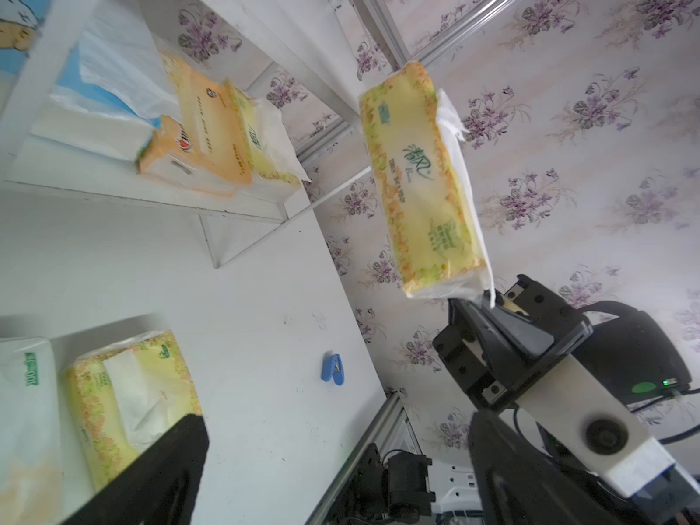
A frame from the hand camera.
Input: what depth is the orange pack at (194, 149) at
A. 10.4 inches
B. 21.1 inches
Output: A
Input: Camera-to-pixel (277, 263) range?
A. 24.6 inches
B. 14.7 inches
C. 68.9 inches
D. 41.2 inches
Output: A
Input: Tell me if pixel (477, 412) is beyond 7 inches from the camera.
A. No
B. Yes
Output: A
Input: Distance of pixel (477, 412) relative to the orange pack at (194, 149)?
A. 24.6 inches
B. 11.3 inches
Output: B
